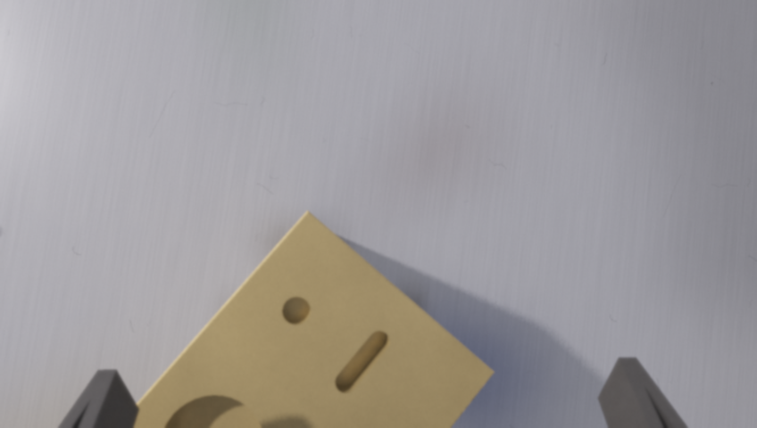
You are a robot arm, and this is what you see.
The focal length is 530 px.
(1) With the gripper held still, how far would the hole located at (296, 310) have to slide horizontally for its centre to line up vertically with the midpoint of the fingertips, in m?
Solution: 0.02
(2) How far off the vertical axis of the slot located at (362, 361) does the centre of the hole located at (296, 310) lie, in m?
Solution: 0.02
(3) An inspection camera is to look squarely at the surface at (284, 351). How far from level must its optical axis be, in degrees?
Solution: 90
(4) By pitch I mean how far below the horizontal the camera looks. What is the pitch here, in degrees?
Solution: 81
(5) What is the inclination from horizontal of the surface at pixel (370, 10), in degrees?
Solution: 0
